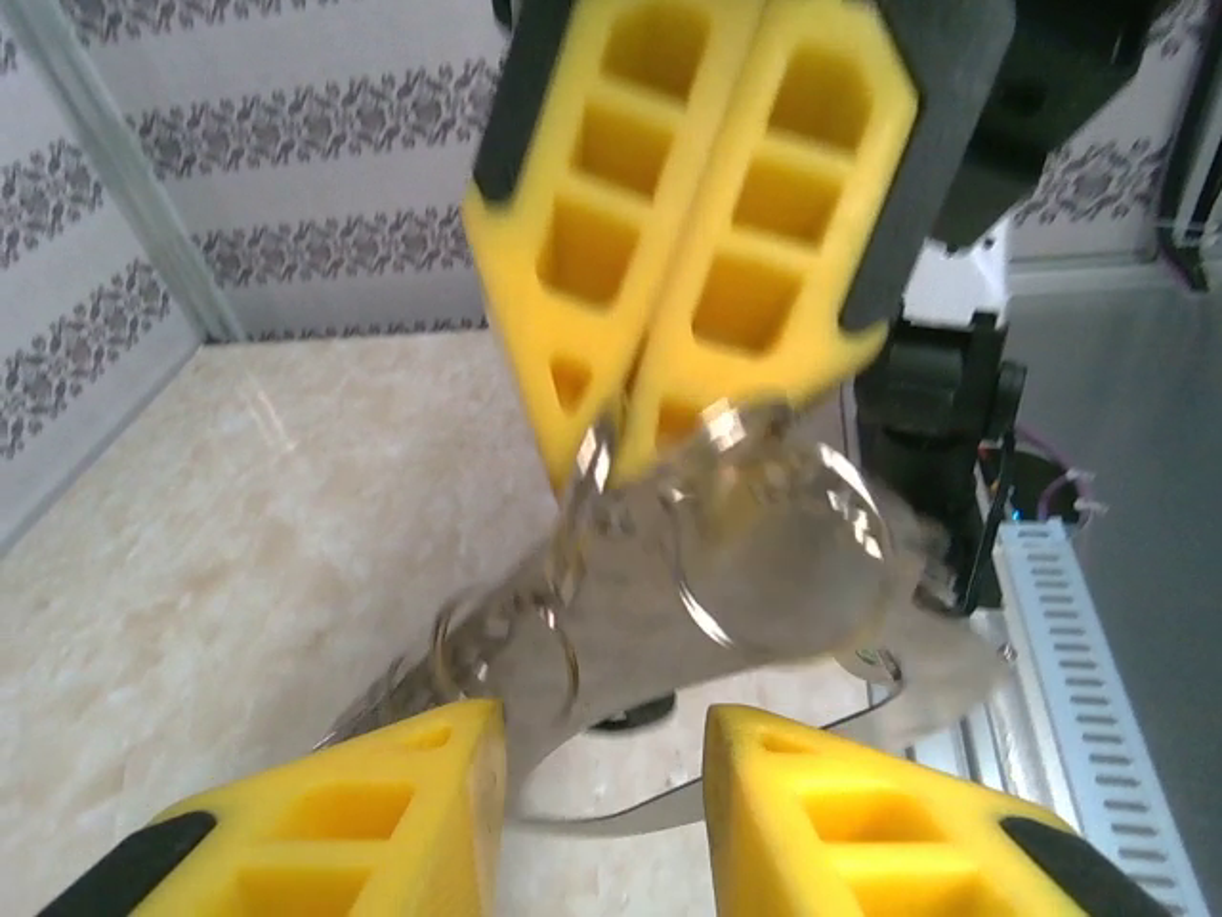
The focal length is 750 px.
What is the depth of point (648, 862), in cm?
37.2
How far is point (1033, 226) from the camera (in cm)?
68.1
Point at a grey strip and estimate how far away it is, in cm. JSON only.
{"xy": [48, 373], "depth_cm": 73.4}
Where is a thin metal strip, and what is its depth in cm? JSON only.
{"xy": [1121, 807], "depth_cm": 35.3}
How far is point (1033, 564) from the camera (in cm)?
46.0
